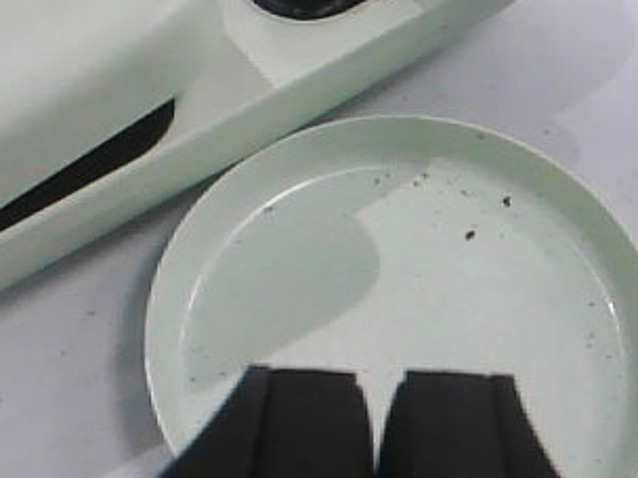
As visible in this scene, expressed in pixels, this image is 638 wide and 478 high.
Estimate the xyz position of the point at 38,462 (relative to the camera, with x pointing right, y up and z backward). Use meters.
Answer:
(-0.095, -0.076, -0.360)

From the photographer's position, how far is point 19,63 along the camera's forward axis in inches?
12.15

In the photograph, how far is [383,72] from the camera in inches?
16.09

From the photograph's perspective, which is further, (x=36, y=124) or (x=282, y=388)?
(x=36, y=124)

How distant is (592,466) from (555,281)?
73 millimetres

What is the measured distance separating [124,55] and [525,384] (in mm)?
181

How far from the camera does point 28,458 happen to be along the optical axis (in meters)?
0.36

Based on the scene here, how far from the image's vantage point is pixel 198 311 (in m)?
0.38

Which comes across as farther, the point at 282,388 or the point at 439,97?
the point at 439,97

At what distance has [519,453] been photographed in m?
0.10

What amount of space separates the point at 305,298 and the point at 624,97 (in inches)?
6.89

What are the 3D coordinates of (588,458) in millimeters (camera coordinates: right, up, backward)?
(94, -76, -355)

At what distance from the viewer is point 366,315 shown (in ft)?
1.26

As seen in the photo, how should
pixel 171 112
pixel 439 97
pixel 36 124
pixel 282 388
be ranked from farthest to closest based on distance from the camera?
pixel 439 97
pixel 171 112
pixel 36 124
pixel 282 388

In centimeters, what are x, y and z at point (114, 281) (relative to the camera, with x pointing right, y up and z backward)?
(-7.7, -1.6, -39.5)

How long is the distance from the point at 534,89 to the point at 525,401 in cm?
15.1

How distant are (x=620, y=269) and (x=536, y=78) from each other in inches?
4.27

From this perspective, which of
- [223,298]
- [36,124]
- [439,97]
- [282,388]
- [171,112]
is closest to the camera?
[282,388]

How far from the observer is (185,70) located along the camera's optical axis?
332mm

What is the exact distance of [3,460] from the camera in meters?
0.36

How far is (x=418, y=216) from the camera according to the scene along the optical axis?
0.41 metres

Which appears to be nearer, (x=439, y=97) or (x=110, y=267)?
(x=110, y=267)
